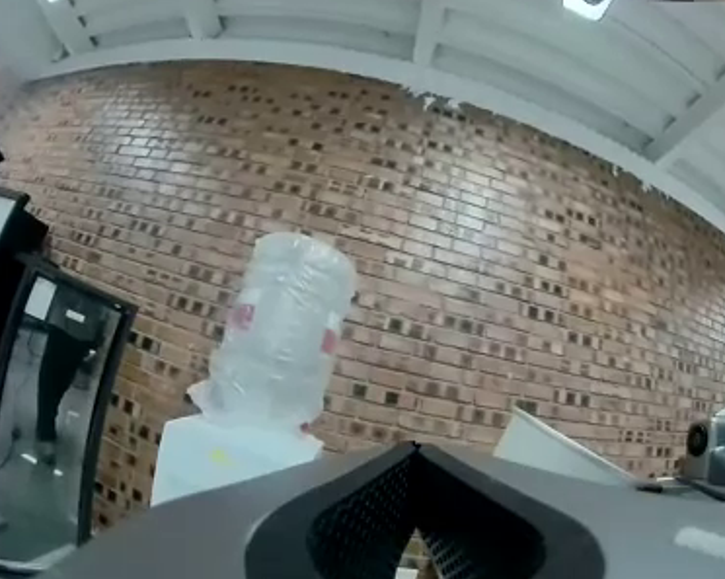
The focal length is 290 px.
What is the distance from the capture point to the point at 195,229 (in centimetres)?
107.0

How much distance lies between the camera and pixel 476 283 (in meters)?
0.995

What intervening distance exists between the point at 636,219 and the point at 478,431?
135.1 cm

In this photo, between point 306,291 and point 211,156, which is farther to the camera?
point 211,156

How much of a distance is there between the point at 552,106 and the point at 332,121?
1.367m

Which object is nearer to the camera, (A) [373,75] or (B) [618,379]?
(B) [618,379]

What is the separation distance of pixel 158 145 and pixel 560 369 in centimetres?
196.2

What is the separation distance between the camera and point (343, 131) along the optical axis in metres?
1.211

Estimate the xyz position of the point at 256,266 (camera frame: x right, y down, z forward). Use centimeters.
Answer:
(-23.5, -5.3, 64.6)

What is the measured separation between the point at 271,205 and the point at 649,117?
224.1cm

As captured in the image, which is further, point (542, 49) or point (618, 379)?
point (542, 49)

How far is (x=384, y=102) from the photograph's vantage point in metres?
1.275

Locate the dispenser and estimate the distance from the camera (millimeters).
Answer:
(227, 451), 474 millimeters

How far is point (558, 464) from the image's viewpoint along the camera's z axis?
126 mm

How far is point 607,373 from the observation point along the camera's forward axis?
2.881 feet

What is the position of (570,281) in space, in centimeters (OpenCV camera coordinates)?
(82.3, -4.2, 99.7)

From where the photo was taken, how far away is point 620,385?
0.861 m

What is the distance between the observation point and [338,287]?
66.4 cm
